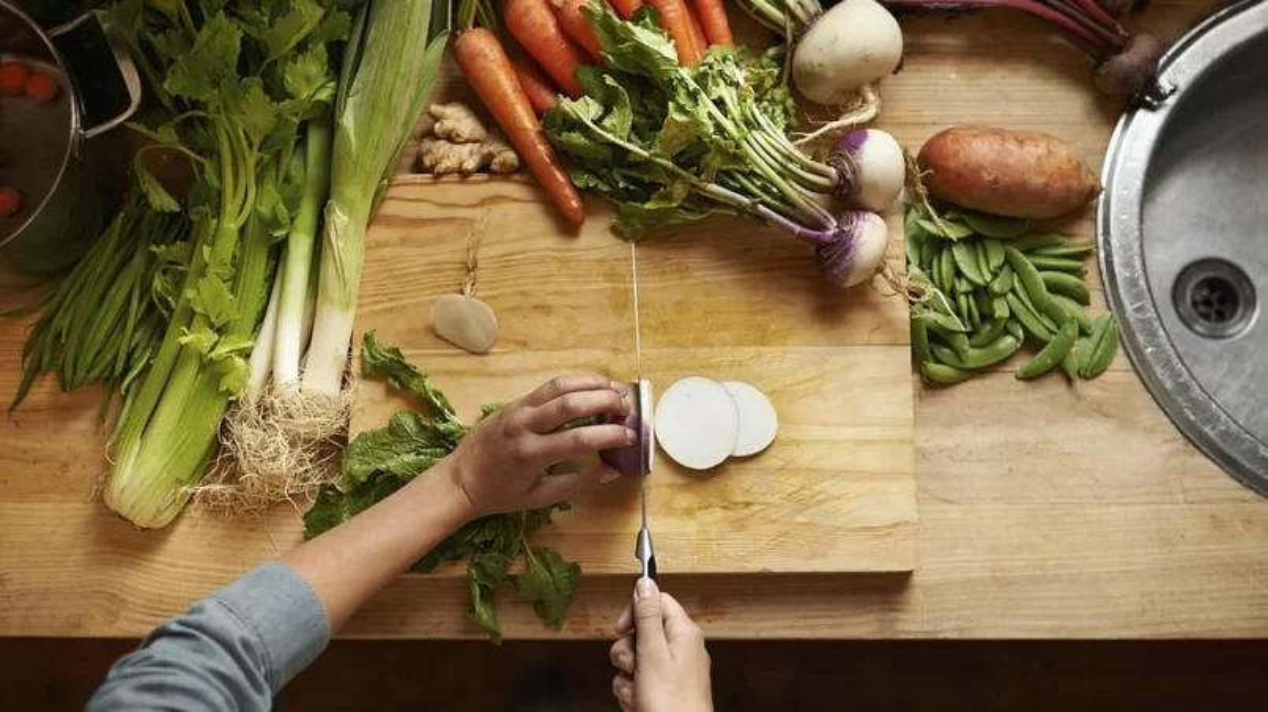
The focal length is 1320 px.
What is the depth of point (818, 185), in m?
0.975
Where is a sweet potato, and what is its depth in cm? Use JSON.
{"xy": [1007, 172], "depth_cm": 98.2}
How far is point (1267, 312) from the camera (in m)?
1.126
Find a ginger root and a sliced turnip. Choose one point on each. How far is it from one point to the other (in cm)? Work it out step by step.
Ginger root: pixel (467, 156), depth ≈ 101.6 cm
Sliced turnip: pixel (697, 422), depth ≈ 96.0 cm
Offset across the image ≈ 26.8 cm
Depth offset = 101.6 - 96.0 = 5.6 cm
Straight-line distance = √(offset across the image² + depth offset²) = √(26.8² + 5.6²) = 27.4 cm
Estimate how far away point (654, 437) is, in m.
0.967
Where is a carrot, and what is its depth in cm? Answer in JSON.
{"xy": [515, 115], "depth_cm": 100.6}
